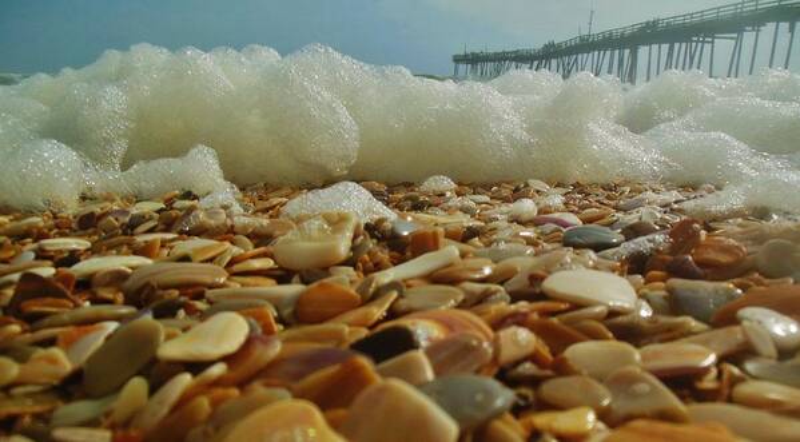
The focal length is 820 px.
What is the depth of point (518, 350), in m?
0.176
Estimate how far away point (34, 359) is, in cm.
17.7
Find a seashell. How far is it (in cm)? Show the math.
Position in the image: (442, 325)
Edges: (378, 326), (490, 329)
Size in pixels = sqrt((490 - 378)**2 + (329 - 326)**2) = 112 px
Real size ~ 2.5 cm
Distance from the camera = focal length * real size / size in pixels = 820 * 2.5 / 112 = 18.3 cm
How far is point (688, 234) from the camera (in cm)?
25.6
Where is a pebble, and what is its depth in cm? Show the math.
Position in the image: (590, 289)
Edges: (544, 282), (636, 298)
Size in pixels = sqrt((636 - 544)**2 + (298 - 282)**2) = 93 px
Real size ~ 2.3 cm
Distance from the camera = focal length * real size / size in pixels = 820 * 2.3 / 93 = 20.3 cm
